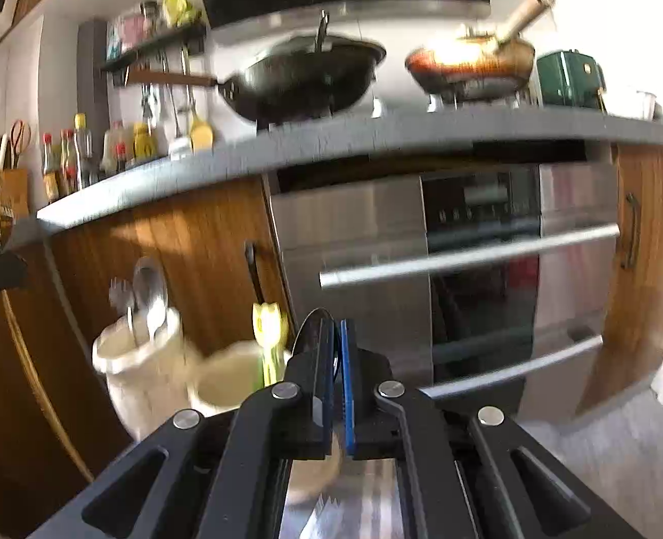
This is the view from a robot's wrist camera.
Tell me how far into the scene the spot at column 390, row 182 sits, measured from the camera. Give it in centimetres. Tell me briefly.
Estimated at 38.7cm.

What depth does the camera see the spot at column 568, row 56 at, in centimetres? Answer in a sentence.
The spot at column 568, row 56 sits about 57.1cm away.

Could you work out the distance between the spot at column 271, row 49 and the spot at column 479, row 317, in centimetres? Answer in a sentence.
They're about 59.4cm apart.

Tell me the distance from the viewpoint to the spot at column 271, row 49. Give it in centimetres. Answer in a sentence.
It's 47.1cm away.

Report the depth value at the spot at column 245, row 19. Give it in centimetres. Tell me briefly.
Maybe 68.8cm.

